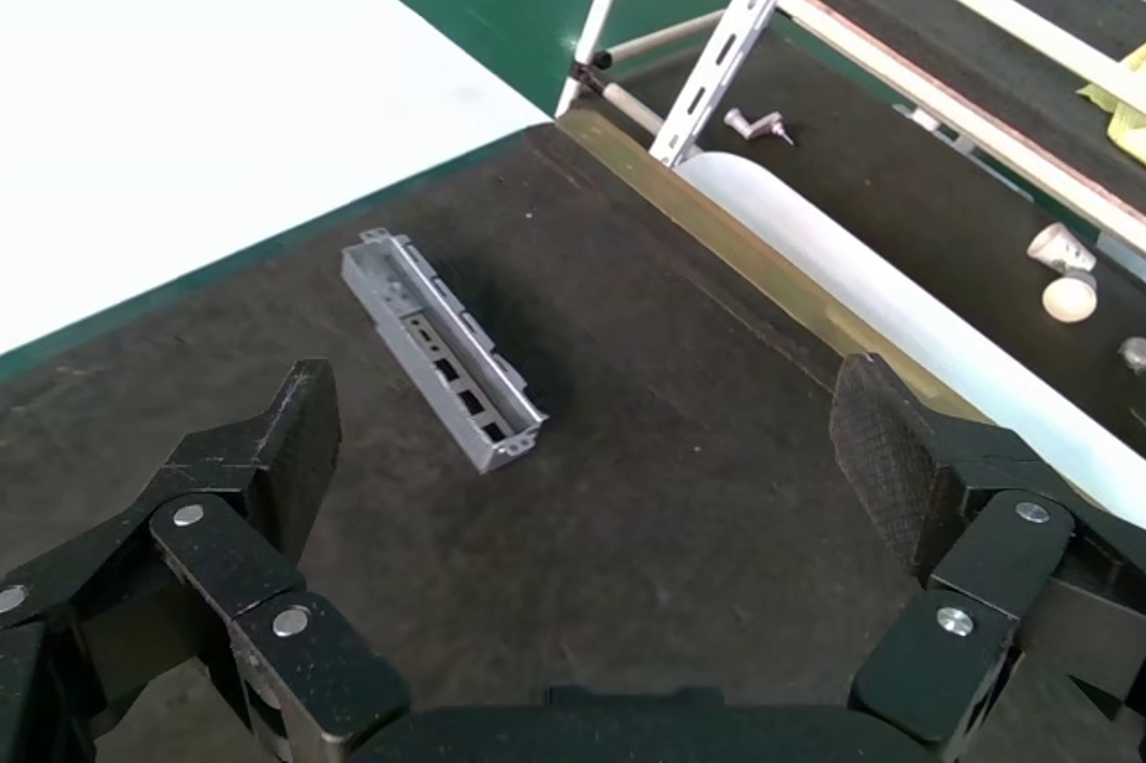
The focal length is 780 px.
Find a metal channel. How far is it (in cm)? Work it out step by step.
Location: (471, 385)
Edges: (406, 371), (475, 320)
Apparent span = sqrt((475 - 406)**2 + (371 - 320)**2) = 86 px
Actual span ~ 4.0 cm
Distance = focal length * actual span / apparent span = 780 * 4.0 / 86 = 36.3 cm
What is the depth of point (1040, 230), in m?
1.506
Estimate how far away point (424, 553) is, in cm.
31.2
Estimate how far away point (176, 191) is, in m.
0.419
